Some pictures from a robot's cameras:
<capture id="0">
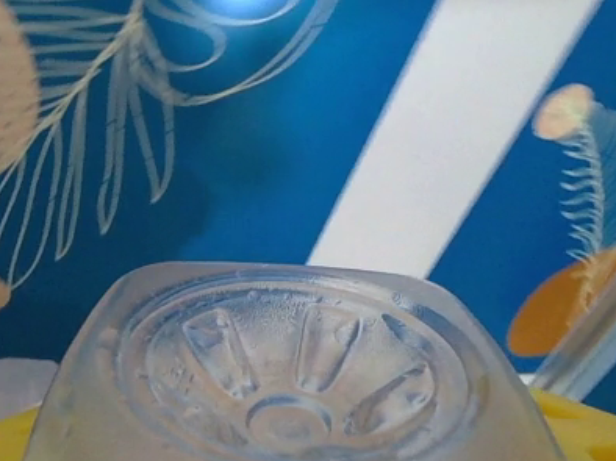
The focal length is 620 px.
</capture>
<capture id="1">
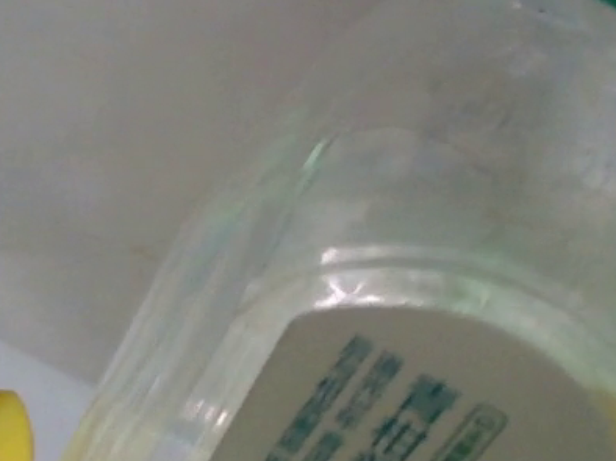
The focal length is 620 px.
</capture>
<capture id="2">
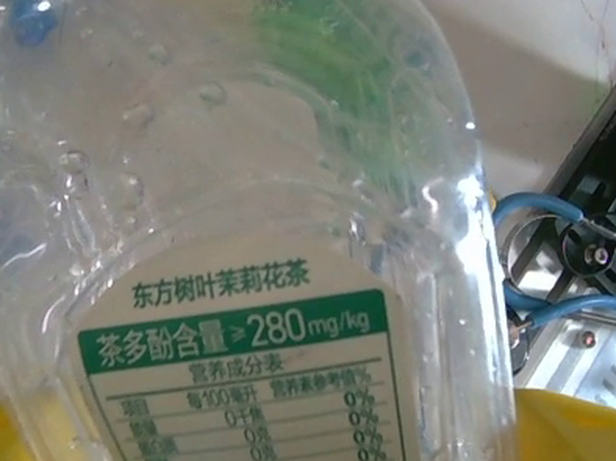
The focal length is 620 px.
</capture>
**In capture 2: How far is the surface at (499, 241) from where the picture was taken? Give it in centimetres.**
roughly 36cm

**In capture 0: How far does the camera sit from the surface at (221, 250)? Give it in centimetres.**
roughly 44cm

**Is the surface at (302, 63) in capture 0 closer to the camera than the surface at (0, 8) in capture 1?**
nope

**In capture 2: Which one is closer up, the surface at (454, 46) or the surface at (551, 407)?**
the surface at (551, 407)

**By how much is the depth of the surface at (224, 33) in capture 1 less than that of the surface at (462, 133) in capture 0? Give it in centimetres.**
36cm

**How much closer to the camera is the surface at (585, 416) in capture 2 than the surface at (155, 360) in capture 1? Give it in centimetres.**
4cm

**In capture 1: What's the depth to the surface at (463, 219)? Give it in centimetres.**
roughly 9cm

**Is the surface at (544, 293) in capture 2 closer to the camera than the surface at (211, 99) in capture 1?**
nope

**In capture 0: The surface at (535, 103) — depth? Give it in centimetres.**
roughly 46cm

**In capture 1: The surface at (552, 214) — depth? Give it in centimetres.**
roughly 9cm

